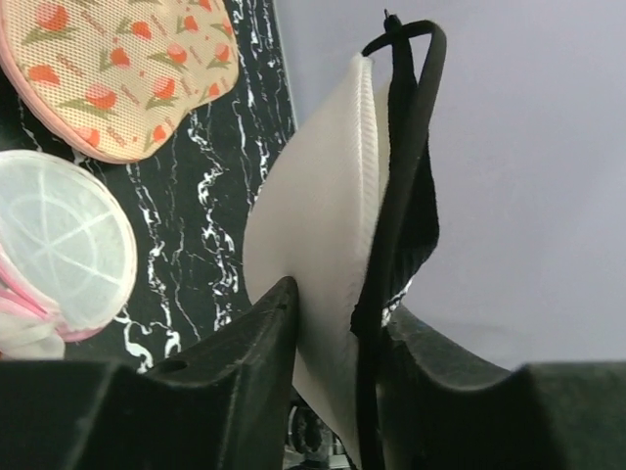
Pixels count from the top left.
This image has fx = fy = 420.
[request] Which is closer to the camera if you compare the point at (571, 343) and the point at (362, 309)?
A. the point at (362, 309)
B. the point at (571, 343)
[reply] A
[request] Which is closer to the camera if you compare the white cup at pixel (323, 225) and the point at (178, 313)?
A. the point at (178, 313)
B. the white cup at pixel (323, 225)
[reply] B
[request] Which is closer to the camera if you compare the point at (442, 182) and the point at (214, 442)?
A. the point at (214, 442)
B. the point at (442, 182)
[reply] A
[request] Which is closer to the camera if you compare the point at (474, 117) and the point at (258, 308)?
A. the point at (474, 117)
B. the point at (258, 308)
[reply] B
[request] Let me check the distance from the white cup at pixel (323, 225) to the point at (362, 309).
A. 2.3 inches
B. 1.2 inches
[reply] B
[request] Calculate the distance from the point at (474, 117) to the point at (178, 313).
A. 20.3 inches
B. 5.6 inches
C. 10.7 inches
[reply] A
